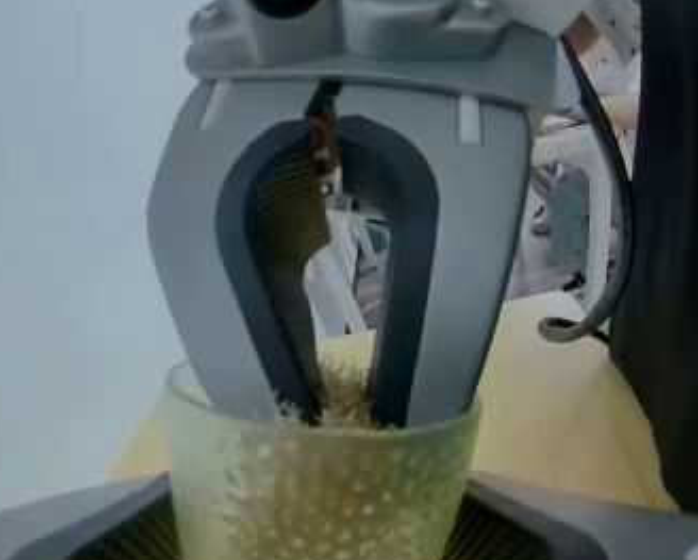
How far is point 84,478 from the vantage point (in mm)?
288

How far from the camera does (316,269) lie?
3.552 ft

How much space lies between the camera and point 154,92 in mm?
617

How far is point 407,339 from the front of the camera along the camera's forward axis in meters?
0.08

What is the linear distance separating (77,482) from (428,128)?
0.51 m

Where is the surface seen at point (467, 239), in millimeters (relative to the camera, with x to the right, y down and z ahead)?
(29, -10, 78)

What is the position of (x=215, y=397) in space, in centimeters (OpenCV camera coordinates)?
(-3.5, 3.1, 7.6)

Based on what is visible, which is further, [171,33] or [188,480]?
[171,33]

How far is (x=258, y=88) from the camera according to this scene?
3.35 inches

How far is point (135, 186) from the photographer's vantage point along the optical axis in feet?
1.71

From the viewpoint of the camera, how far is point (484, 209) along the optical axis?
7.8cm

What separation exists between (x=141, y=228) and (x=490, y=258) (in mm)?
612

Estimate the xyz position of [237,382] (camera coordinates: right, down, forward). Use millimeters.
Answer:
(-29, 26, 76)

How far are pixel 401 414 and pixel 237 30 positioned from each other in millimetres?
111

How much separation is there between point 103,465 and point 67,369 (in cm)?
14.7

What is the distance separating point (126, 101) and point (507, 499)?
797 millimetres

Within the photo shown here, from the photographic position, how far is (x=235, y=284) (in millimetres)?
79

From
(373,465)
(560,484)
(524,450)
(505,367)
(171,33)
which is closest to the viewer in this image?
(373,465)

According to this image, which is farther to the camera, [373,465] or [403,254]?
[403,254]

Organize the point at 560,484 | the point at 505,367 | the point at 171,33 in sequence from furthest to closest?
1. the point at 171,33
2. the point at 505,367
3. the point at 560,484

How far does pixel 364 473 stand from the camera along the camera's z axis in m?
0.05

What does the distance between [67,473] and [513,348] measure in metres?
0.56

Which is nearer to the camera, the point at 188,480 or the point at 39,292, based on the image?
the point at 188,480
